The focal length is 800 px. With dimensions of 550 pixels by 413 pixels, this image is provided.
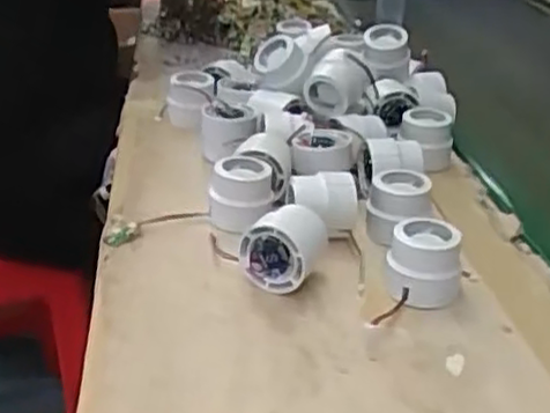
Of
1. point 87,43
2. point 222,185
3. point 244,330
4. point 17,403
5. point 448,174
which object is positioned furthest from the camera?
point 17,403

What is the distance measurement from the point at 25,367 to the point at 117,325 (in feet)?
4.097

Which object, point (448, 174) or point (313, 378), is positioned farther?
point (448, 174)

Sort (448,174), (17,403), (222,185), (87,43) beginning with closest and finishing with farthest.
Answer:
(222,185) → (448,174) → (87,43) → (17,403)

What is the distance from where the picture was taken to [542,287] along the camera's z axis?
596mm

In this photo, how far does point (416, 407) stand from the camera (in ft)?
1.566

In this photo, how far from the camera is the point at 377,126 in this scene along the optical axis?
786mm

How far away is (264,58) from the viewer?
873mm

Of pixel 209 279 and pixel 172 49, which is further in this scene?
pixel 172 49

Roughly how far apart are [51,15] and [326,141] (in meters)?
0.629

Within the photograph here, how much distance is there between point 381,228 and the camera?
65.6cm

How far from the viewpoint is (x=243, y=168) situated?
2.200ft

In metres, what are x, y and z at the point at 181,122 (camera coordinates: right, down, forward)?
(-0.104, -0.094, 0.884)

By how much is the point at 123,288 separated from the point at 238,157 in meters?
0.164

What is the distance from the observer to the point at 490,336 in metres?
0.550

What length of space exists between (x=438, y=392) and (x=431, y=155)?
1.145 feet

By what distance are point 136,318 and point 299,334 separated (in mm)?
111

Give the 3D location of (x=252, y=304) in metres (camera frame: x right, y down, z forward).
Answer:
(-0.016, 0.071, 0.573)

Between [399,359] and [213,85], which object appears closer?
[399,359]

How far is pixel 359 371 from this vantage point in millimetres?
506

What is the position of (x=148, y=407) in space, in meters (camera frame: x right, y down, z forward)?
(-0.074, 0.117, 0.461)

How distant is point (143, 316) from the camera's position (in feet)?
1.780

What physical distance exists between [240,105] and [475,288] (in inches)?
13.09
